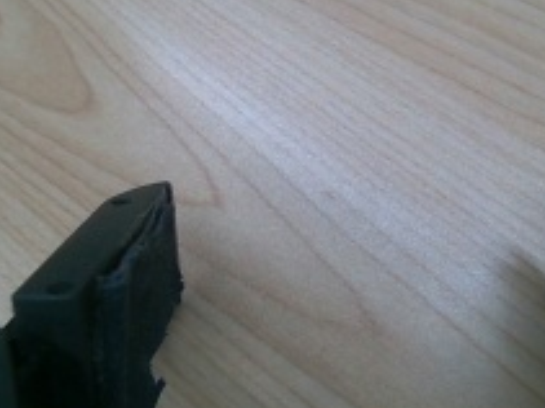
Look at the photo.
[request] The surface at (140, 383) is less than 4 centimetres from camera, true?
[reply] nope
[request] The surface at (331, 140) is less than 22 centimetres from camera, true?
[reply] yep
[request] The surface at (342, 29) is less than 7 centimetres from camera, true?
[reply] nope
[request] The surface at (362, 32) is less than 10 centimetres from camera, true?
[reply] nope
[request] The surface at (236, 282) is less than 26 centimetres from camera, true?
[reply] yep
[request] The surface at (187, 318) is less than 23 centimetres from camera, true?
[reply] yep
